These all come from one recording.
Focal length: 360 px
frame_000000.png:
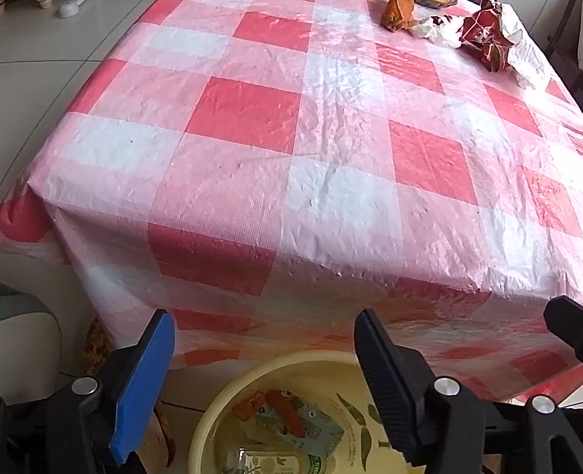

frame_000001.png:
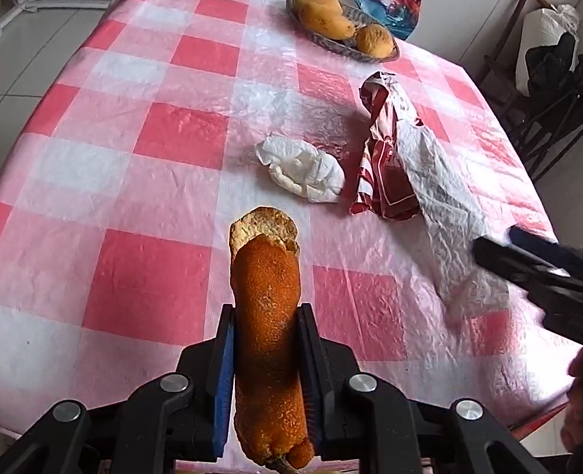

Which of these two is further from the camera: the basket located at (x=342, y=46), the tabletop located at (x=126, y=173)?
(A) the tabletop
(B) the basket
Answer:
B
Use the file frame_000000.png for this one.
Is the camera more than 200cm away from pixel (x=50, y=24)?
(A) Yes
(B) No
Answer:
B
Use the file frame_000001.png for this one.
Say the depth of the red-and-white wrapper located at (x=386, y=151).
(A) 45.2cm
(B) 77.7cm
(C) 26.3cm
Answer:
C
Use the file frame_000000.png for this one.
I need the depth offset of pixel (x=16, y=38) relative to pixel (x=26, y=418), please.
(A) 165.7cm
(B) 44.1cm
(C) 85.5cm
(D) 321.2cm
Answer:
C
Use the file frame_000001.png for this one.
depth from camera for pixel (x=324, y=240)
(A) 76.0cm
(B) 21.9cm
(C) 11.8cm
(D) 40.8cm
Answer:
B
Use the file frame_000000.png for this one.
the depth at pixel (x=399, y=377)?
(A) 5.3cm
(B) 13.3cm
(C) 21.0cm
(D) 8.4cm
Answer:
D
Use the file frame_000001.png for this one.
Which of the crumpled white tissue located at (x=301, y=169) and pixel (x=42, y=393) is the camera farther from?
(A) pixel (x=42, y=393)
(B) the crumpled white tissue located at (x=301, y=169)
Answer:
B
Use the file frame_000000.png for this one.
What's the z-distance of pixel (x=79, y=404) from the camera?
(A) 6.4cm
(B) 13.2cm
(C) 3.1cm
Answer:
A
